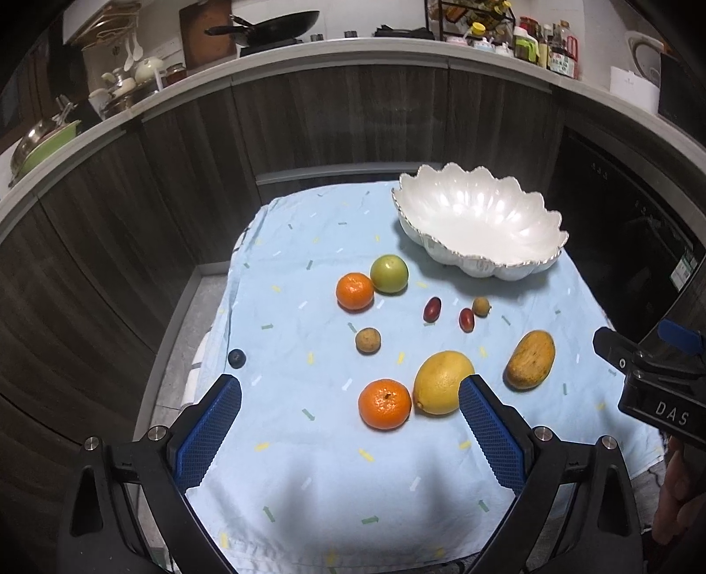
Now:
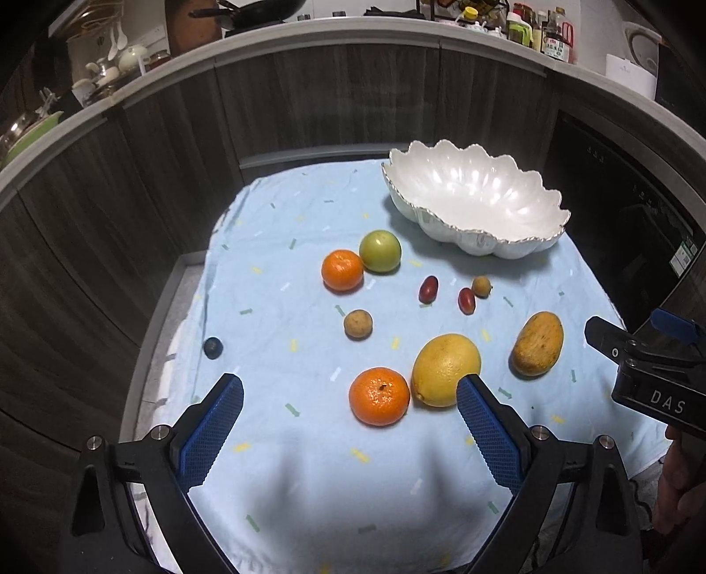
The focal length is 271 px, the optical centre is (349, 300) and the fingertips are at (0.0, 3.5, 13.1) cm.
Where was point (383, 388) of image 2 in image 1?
[388, 397]
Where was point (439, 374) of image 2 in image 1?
[437, 386]
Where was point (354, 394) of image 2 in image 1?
[363, 401]
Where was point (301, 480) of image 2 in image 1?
[313, 476]
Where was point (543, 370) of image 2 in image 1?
[533, 384]
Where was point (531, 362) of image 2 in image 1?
[522, 376]
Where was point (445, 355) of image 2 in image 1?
[442, 369]
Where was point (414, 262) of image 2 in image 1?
[420, 284]
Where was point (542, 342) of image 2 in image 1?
[534, 359]
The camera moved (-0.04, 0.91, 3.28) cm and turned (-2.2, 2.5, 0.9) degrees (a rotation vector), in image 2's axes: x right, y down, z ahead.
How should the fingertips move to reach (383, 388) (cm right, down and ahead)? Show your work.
Match in image 1: (388, 397)
Lens distortion: small
Without the rotation = (388, 397) rotated by (2.2, -2.5, -0.9) degrees = (377, 384)
Shift in x = 377 - 383 = -6 px, too small to triangulate
Depth by eye: about 18.8 cm
Right of the camera: about 2.4 cm
Down from the camera: about 6.3 cm
From the fingertips = (right, down, depth) - fingertips = (2.4, 6.3, 18.8) - (0.0, 3.5, 13.1) = (2.4, 2.8, 5.7) cm
Between the fingers? no
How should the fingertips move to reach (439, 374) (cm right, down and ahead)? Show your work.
Match in image 1: (437, 386)
Lens distortion: too large to triangulate
Depth by eye: about 18.2 cm
Right of the camera: about 6.4 cm
Down from the camera: about 5.3 cm
From the fingertips = (right, down, depth) - fingertips = (6.4, 5.3, 18.2) - (0.0, 3.5, 13.1) = (6.4, 1.8, 5.1) cm
Between the fingers? no
